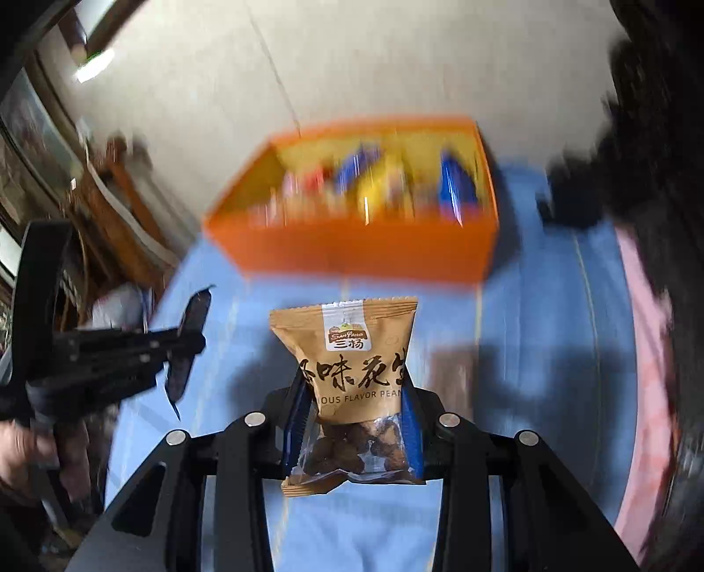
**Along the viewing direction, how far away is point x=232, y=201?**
~33.6 cm

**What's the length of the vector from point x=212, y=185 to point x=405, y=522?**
~71.5 cm

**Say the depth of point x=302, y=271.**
~36.0 cm

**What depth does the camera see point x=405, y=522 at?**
~19.0 cm

